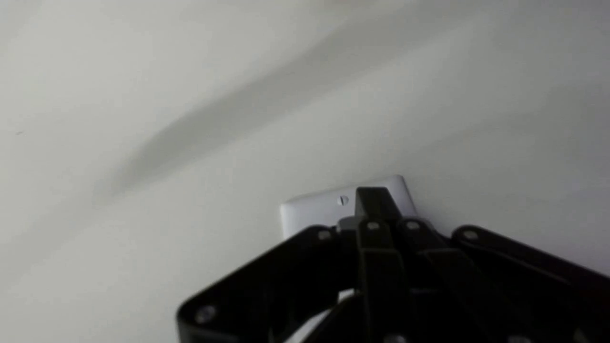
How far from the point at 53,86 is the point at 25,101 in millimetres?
29

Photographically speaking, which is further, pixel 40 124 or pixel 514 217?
pixel 40 124

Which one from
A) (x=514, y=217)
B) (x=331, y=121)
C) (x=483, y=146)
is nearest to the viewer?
(x=514, y=217)

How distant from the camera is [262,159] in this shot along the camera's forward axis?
0.239 meters

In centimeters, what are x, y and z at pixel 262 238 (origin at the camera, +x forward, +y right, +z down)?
(21.0, -2.7, 4.0)

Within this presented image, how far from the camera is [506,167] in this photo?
203 mm

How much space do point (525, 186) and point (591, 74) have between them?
9.5 centimetres

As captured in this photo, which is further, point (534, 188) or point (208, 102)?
point (208, 102)

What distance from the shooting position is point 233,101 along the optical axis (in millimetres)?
276

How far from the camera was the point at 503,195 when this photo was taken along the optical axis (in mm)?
196

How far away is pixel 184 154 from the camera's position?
0.257 m

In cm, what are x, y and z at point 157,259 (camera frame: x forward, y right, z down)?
(21.8, -9.3, 5.4)

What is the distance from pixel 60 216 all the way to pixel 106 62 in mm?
181

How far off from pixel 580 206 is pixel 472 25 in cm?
15.5

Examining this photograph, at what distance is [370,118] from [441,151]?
0.052m

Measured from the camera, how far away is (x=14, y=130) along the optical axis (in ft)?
1.058

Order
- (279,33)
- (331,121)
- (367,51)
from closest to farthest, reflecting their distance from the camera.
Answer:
(331,121)
(367,51)
(279,33)

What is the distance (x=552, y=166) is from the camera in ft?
0.650

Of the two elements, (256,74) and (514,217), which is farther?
(256,74)

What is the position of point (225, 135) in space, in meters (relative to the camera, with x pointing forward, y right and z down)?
(0.258, -0.060, -0.028)

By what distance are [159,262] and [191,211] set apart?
0.119ft

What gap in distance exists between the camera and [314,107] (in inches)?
9.99

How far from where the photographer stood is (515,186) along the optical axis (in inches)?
7.75
